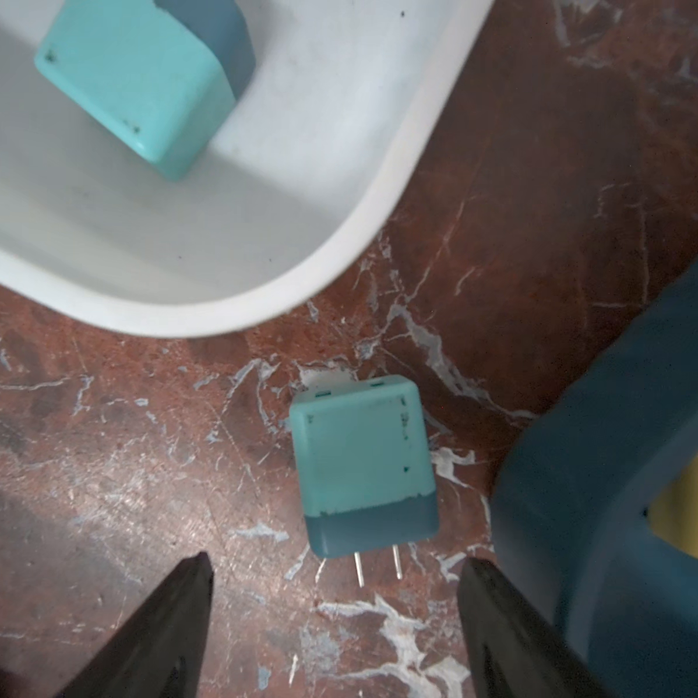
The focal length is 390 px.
Q: Tell me the end-effector-frame translation to the loose light blue plug at (365, 471).
A: Move the gripper 9 millimeters right, 6 millimeters up and 27 millimeters forward.
